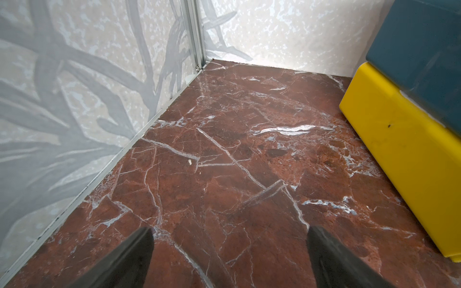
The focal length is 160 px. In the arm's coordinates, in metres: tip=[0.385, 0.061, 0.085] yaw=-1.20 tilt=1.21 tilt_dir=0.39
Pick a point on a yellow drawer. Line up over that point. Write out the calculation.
Yellow drawer: pixel (415, 149)
Spot straight below the gripper: (233, 260)
Error right in the image ≈ 0.182 m
Error up in the image ≈ 0.075 m
Image right, in the arm's axes = (cos(yaw), sin(yaw)) = (cos(-1.20), sin(-1.20)) = (0.362, -0.932)
Image up, in the arm's axes = (-sin(yaw), cos(yaw)) = (0.932, 0.362)
Move = error right × image right + error up × image up = 0.182 × (0.362, -0.932) + 0.075 × (0.932, 0.362) = (0.136, -0.142) m
New position = tip + move = (0.385, 0.061) + (0.136, -0.142) = (0.521, -0.081) m
Distance to move = √(0.136² + (-0.142)²) = 0.197 m
Lined up already (within 0.02 m)? 0.197 ≥ 0.02, so no
